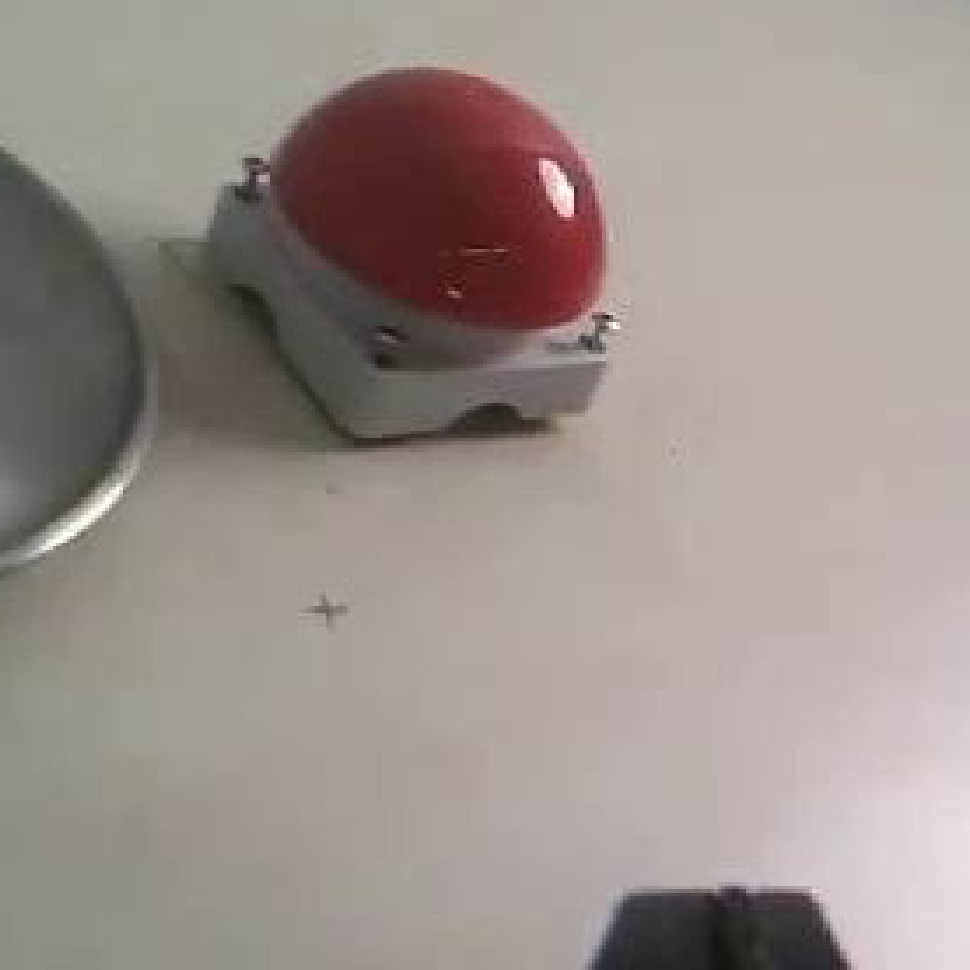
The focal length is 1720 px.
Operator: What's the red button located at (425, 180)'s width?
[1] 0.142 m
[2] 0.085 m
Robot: 2
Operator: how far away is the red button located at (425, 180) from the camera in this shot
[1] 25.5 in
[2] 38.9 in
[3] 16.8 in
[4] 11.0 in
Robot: 3
